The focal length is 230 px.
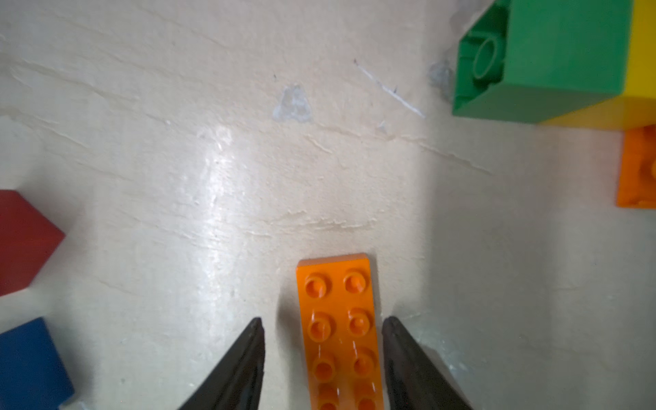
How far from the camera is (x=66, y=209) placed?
0.353 ft

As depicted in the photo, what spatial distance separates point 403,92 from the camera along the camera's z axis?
105 millimetres

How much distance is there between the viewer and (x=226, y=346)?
0.109 metres

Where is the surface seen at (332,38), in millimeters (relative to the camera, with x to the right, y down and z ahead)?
(4, -70, 105)

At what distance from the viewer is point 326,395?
0.315ft

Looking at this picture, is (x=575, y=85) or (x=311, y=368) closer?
(x=575, y=85)

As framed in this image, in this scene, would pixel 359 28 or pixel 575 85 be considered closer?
pixel 575 85

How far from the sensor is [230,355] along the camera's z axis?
0.073 meters

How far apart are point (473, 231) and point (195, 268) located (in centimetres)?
13.1

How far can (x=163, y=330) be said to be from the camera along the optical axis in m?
0.109

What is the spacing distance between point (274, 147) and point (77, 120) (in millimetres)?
92

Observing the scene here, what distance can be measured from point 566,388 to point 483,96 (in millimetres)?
134

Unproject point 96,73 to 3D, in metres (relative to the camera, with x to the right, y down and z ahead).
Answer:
(-0.104, -0.055, 0.105)

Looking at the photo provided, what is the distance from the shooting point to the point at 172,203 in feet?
0.352

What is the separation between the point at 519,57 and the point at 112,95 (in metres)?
0.163

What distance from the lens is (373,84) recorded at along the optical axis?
0.345ft

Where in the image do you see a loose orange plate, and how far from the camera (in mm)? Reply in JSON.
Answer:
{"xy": [339, 320], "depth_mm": 97}
